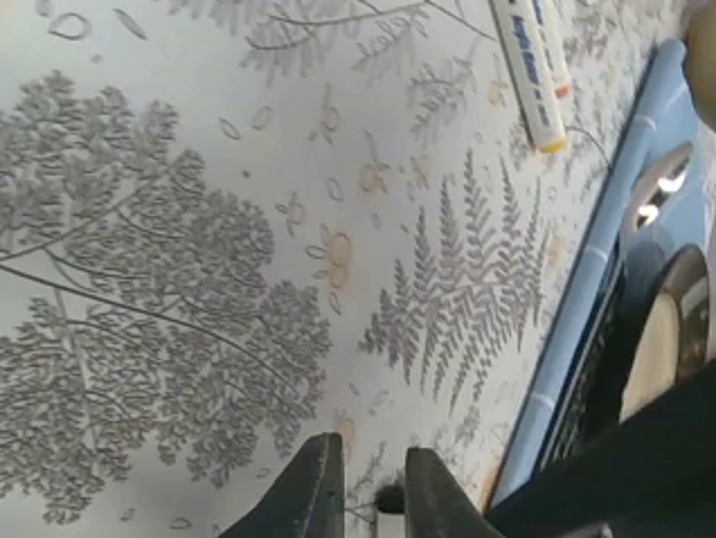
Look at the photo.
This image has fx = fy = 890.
- proximity winner the surface at (280, 426) vs the surface at (446, 219): surface at (280, 426)
- nearer item, the surface at (582, 464) vs the surface at (359, 491): surface at (582, 464)
- estimated depth of the surface at (106, 199) (cm): 18.3
- the surface at (676, 390) distance to camera (cm): 17.4
